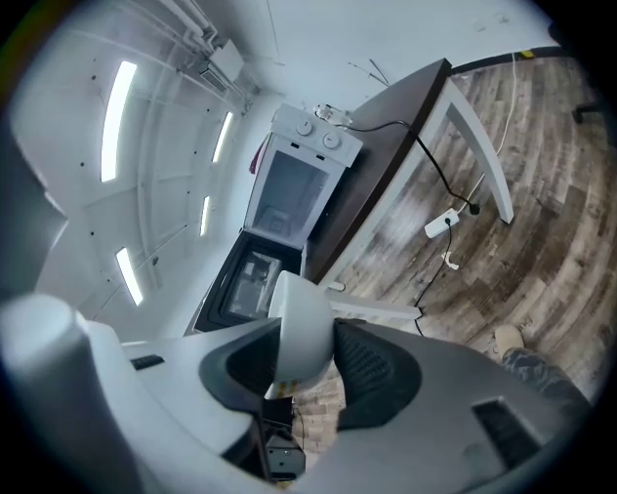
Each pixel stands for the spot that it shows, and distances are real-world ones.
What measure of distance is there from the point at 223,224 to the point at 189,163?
91.00 inches

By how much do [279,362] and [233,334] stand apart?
0.034m

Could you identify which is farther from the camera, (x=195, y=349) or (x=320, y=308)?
(x=320, y=308)

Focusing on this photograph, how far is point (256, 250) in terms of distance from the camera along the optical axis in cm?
48.6

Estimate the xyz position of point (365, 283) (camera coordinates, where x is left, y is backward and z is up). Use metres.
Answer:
(-0.513, -1.251, -0.330)

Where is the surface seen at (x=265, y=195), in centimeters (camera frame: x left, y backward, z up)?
(14.7, -47.1, 17.3)

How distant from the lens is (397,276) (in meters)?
0.952

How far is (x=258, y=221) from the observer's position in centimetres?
54.4

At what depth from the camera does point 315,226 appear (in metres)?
0.556

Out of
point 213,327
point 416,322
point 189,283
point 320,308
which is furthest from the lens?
point 189,283

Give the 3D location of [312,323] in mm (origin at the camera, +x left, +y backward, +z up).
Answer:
(-3, -90, -50)

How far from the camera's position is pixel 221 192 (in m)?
4.173

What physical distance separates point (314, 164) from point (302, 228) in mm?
226

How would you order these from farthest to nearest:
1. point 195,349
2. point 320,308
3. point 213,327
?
point 213,327
point 320,308
point 195,349

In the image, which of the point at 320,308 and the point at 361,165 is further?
the point at 361,165

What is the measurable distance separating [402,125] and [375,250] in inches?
45.99

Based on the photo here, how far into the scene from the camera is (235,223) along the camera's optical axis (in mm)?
4708

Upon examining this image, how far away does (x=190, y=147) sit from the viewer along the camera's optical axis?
246.5cm

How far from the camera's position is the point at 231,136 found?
132.75 inches

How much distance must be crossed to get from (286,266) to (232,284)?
0.613 ft

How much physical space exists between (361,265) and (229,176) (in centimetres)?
458.6

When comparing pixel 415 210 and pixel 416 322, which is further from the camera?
pixel 415 210

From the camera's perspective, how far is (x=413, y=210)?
97.1cm
